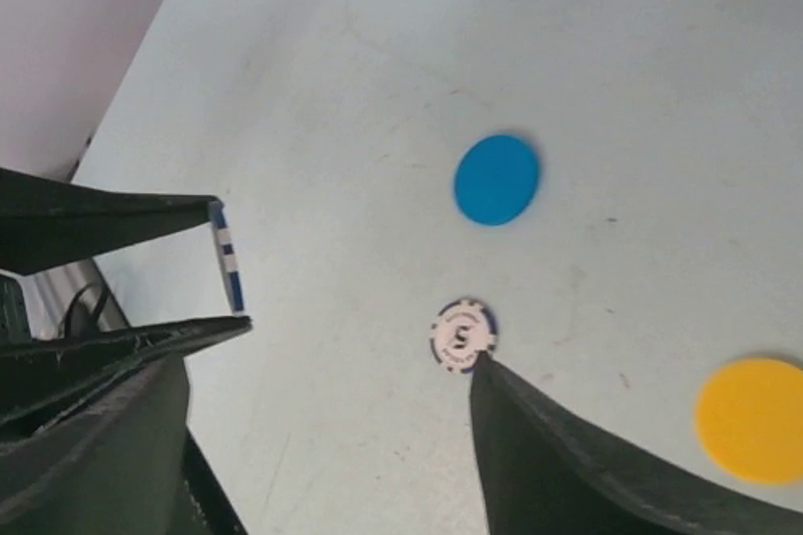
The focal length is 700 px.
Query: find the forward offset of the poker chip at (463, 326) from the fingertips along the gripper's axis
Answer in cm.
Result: 14.0 centimeters
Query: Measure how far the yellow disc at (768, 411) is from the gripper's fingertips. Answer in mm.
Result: 218 millimeters
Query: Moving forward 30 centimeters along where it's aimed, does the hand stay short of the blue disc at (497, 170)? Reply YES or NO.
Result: NO
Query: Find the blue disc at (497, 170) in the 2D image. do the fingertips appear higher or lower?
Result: lower
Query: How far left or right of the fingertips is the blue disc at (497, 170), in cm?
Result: right by 9.0 centimeters
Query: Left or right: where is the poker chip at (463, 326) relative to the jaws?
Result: right
